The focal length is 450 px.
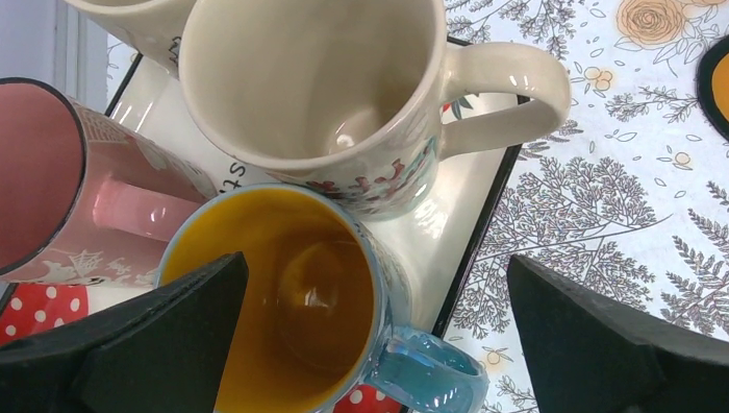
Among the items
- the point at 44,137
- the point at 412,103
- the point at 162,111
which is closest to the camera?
the point at 412,103

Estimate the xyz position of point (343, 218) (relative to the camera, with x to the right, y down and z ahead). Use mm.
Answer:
(-7, 4, 159)

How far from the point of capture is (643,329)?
8.2 centimetres

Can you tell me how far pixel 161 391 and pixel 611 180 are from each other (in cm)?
25.0

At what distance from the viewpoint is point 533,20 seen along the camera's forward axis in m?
0.285

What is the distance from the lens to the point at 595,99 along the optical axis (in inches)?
10.46

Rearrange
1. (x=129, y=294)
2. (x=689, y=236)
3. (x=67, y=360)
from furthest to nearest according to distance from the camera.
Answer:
(x=129, y=294) → (x=689, y=236) → (x=67, y=360)

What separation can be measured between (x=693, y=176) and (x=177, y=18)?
273 mm

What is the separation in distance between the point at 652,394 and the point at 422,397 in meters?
0.095

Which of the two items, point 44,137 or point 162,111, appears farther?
point 162,111

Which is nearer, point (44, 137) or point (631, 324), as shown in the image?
point (631, 324)

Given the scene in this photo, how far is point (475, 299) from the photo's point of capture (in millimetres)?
254

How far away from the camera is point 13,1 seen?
0.384 m

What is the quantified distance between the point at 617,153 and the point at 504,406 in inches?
6.21

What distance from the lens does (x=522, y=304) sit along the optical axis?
0.435 feet

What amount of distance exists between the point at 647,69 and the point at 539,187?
0.099m

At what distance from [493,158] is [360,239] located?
140 millimetres

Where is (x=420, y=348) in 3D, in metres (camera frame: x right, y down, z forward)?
(0.020, 0.051, 0.159)

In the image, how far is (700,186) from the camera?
24.3 centimetres

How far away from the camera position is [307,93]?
233mm

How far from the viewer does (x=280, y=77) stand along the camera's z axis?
0.208 meters

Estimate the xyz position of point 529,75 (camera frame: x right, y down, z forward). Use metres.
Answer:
(0.056, -0.044, 0.150)

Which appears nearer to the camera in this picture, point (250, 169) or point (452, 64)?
point (452, 64)
